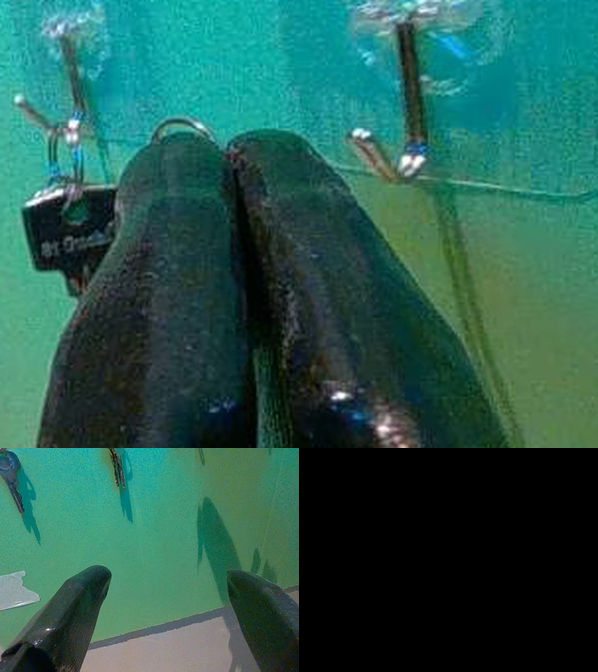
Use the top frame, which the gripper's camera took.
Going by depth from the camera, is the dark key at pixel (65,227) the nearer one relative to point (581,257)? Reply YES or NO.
NO.
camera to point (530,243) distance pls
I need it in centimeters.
Roughly 12.9 cm.
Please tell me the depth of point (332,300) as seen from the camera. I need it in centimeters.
6.9 cm or so.
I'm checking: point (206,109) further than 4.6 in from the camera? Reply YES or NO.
YES.
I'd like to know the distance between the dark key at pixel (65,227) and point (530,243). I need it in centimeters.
About 10.9 cm apart.
